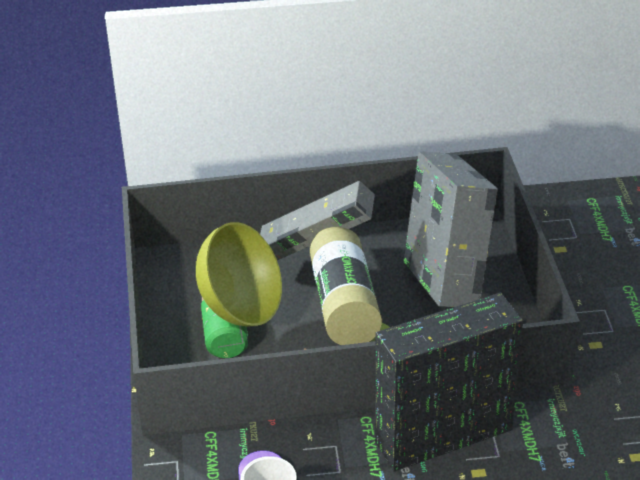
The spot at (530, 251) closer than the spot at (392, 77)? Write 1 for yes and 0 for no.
1

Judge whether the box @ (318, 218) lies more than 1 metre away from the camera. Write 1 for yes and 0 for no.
1

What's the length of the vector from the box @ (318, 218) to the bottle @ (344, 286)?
0.16 metres.

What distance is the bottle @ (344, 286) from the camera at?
1.93 metres.

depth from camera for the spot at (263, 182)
2.18 metres.

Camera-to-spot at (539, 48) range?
2.44 metres.

